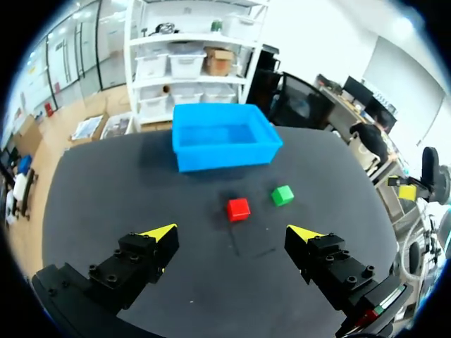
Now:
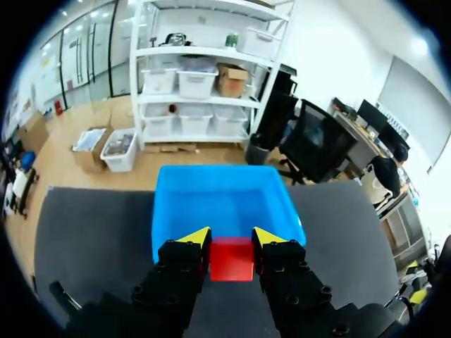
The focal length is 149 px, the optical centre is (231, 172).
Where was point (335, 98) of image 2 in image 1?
[320, 75]
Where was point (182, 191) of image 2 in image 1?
[189, 127]
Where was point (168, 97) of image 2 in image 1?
[162, 79]
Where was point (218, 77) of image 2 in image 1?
[206, 59]
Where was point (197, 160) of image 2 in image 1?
hidden
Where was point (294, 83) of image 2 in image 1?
[277, 61]
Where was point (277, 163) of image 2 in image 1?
hidden
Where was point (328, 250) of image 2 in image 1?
[310, 172]
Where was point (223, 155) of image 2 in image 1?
hidden
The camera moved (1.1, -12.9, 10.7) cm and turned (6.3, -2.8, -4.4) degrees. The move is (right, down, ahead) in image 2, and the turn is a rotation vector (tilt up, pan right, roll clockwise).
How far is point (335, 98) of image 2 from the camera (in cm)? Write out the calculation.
Same point in image 1: (320, 75)
Lens distortion: too large to triangulate
Estimated depth ≈ 161.3 cm
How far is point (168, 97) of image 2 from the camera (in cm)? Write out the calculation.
Same point in image 1: (162, 79)
Lens distortion: too large to triangulate
Estimated depth ≈ 98.5 cm
